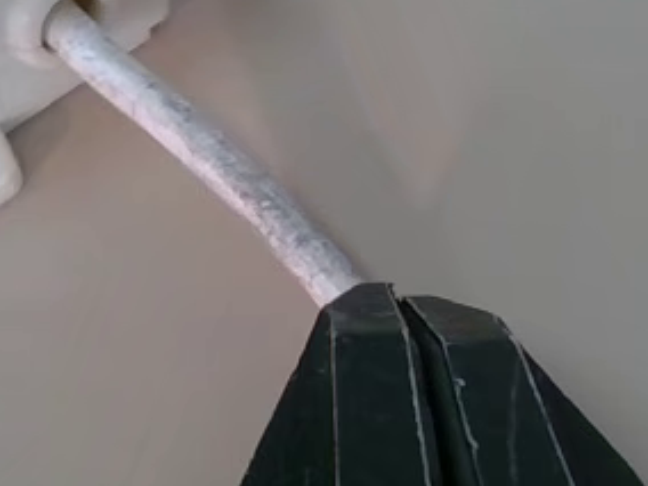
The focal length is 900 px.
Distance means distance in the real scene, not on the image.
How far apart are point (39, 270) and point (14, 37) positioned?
31mm

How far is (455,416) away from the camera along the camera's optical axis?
69 millimetres

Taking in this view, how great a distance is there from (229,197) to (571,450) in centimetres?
5.5

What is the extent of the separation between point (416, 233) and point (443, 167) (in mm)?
13

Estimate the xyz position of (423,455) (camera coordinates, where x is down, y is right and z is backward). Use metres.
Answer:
(0.015, 0.007, -0.065)

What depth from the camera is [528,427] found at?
0.068 m

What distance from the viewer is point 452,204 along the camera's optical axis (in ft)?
0.421

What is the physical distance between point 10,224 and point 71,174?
0.036 feet

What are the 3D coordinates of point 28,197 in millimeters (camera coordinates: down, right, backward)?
(-6, -42, -128)

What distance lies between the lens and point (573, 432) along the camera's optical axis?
69 millimetres

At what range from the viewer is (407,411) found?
68 millimetres

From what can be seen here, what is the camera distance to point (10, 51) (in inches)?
4.45

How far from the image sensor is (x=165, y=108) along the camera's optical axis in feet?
0.359

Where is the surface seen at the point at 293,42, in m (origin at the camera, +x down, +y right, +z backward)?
(-0.032, -0.005, -0.141)

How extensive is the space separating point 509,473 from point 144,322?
65mm

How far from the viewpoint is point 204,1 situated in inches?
5.67

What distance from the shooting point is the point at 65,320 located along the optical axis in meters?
0.119

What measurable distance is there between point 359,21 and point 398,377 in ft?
0.283
